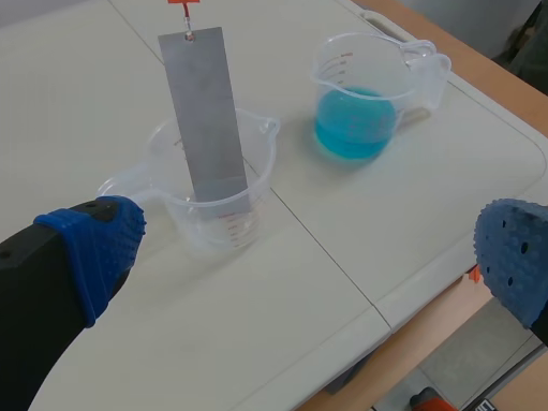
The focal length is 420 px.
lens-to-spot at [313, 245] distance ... 347 mm
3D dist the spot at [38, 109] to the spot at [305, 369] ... 362 mm
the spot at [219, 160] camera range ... 310 mm
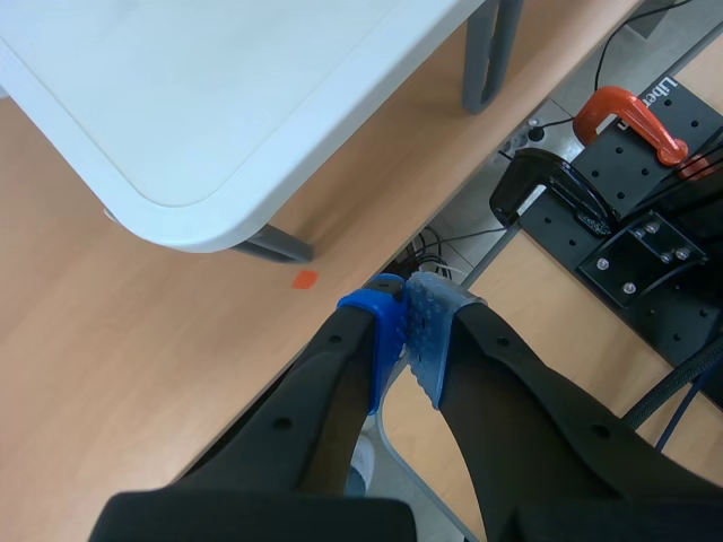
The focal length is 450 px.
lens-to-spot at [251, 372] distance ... 472 mm
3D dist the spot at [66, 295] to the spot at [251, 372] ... 247 mm
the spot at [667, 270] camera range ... 377 mm
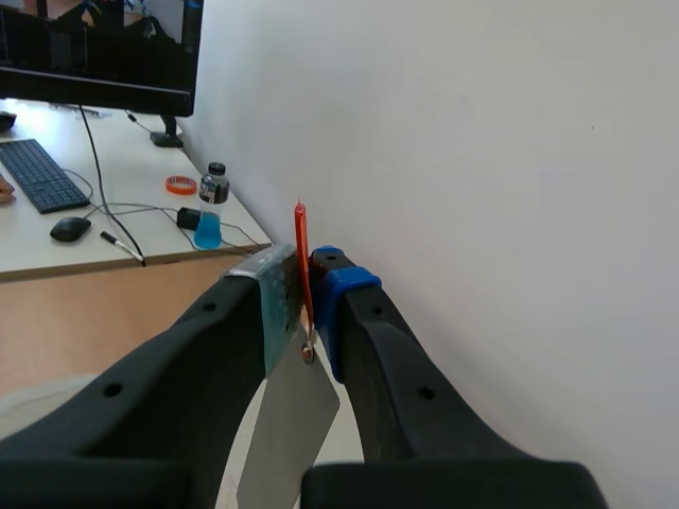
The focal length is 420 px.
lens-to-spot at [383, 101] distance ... 804 mm
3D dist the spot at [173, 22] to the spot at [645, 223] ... 1257 mm
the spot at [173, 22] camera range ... 1175 mm
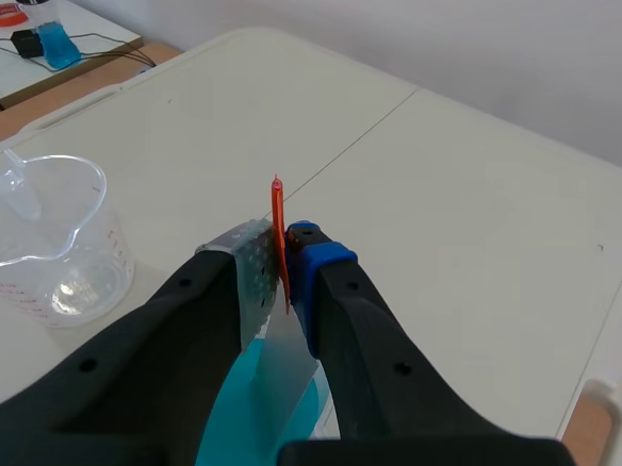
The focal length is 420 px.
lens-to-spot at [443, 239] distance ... 336 mm
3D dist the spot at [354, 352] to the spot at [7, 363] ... 296 mm
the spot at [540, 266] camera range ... 319 mm
